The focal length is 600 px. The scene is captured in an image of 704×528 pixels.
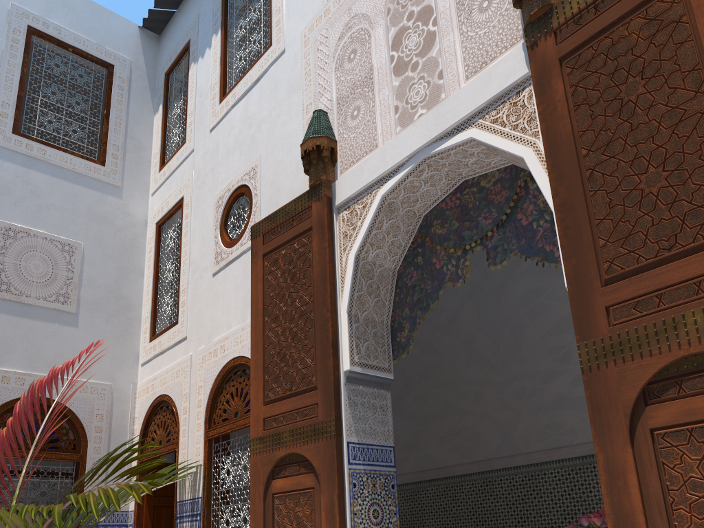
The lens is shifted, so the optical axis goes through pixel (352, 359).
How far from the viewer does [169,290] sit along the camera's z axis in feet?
14.9

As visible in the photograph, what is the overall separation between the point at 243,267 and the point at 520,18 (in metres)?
1.90

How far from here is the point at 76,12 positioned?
190 inches

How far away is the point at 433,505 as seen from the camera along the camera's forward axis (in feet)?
16.6

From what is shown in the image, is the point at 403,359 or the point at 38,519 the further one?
the point at 403,359

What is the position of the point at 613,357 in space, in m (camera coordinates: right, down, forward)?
(0.70, 0.00, 1.60)

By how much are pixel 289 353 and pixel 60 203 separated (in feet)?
8.61

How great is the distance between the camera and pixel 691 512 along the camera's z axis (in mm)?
1422

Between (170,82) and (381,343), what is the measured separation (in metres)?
3.59

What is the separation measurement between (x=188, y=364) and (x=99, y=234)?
146cm

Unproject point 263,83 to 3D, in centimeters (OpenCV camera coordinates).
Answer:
(-53, -165, 361)

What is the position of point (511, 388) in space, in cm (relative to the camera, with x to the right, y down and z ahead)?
(124, 23, 466)

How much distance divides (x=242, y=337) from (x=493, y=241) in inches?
58.8

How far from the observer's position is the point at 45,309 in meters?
4.06

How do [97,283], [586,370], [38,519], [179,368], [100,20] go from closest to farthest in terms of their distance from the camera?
1. [586,370]
2. [38,519]
3. [179,368]
4. [97,283]
5. [100,20]

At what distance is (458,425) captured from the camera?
499 centimetres

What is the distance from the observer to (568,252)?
69.4 inches

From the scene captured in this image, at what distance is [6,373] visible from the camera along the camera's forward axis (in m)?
3.80

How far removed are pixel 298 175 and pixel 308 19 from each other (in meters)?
0.94

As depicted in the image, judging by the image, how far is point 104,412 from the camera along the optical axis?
163 inches

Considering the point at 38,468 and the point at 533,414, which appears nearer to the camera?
the point at 533,414

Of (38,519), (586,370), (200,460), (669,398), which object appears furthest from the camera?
(200,460)

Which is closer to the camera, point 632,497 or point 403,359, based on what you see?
point 632,497
